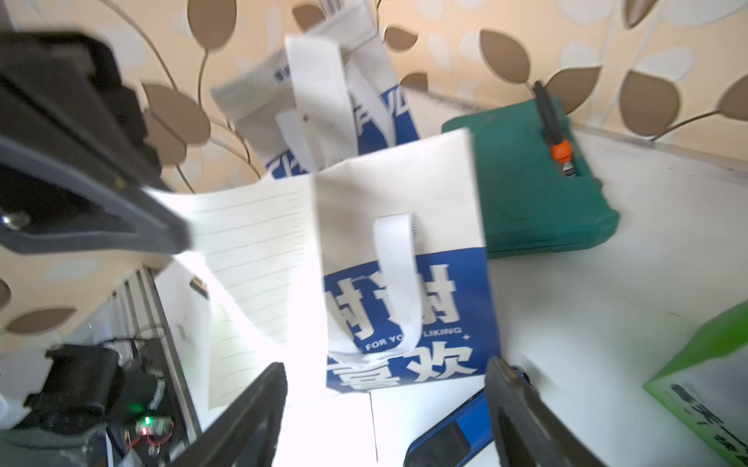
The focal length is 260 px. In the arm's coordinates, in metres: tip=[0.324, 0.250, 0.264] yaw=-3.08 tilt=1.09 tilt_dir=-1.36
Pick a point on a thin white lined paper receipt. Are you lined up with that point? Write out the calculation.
Thin white lined paper receipt: pixel (251, 242)
Going straight down, the gripper lands at: (445, 410)
Gap right in the picture ≈ -0.061 m
Gap up in the picture ≈ 0.054 m
Picture right, in the arm's axes = (cos(yaw), sin(yaw)) = (cos(-3.08), sin(-3.08)) = (-0.998, -0.062)
Picture up, in the arm's axes = (-sin(yaw), cos(yaw)) = (0.062, -0.998)
Move = gap right * picture right + gap up * picture up = -0.061 * (-0.998, -0.062) + 0.054 * (0.062, -0.998) = (0.064, -0.050) m
Goal = tip + move = (0.324, 0.250) + (0.064, -0.050) = (0.388, 0.200) m
Distance to move = sqrt(0.064^2 + (-0.050)^2) = 0.081 m
Lined up (within 0.02 m)? 0.081 >= 0.02, so no
